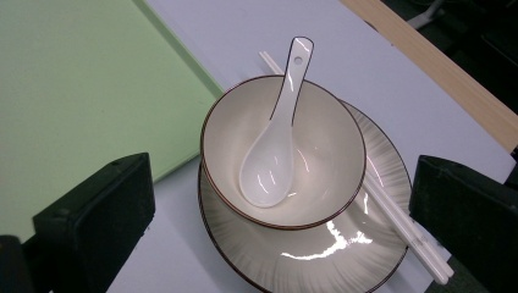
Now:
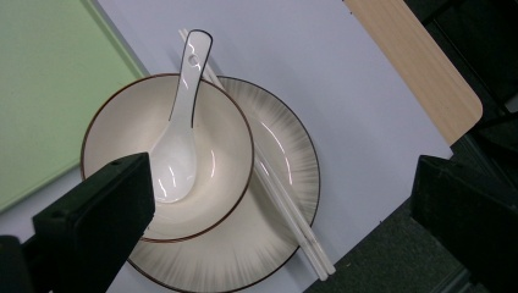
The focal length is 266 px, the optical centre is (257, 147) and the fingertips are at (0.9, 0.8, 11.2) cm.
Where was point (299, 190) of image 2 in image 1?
[390, 193]
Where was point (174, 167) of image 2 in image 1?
[272, 169]
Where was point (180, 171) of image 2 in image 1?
[278, 173]
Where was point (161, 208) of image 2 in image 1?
[259, 211]
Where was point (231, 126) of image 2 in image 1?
[333, 125]
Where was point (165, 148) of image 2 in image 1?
[264, 148]
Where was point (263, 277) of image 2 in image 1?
[377, 284]
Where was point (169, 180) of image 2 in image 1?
[266, 182]
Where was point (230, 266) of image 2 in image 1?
[334, 278]
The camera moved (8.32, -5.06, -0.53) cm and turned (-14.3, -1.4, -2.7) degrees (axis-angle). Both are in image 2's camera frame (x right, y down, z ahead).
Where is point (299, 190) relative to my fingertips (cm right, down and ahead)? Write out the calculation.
Match in image 1: (390, 193)
Lens distortion: small
With the camera's turn undone = (390, 193) rotated by (14.3, 1.4, 2.7) degrees = (395, 133)
Shift in x = 395 - 299 = 96 px
Pixels from centre = 395 - 257 = 138 px
Depth = (focal length * move right - pixels from centre * move ahead) / shift = (266 * 8.32 - 138 * (-0.53)) / 96 = (2213.12 - (-73.14)) / 96 = 2286.26 / 96 = 23.8 cm
Right of the camera = (x - centre x) * depth / focal length = (299 - 257) * 23.8 / 266 = 3.8 cm
Down from the camera = (y - centre y) * depth / focal length = (190 - 147) * 23.8 / 266 = 3.8 cm
From the fingertips = (right, down, depth) - fingertips = (3.8, 3.8, 23.8) - (0.9, 0.8, 11.2) = (2.9, 3.0, 12.6) cm
Between the fingers? no
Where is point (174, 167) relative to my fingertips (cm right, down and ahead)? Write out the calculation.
Match in image 1: (272, 169)
Lens distortion: small
With the camera's turn undone = (272, 169) rotated by (14.3, 1.4, 2.7) degrees = (279, 103)
Shift in x = 279 - 174 = 105 px
Pixels from centre = 279 - 257 = 22 px
Depth = (focal length * move right - pixels from centre * move ahead) / shift = (266 * 8.32 - 22 * (-0.53)) / 105 = (2213.12 - (-11.66)) / 105 = 2224.78 / 105 = 21.2 cm
Right of the camera ≈ -6.7 cm
Down from the camera ≈ 1.7 cm
From the fingertips = (right, down, depth) - fingertips = (-6.7, 1.7, 21.2) - (0.9, 0.8, 11.2) = (-7.6, 0.9, 10.0) cm
Between the fingers? no
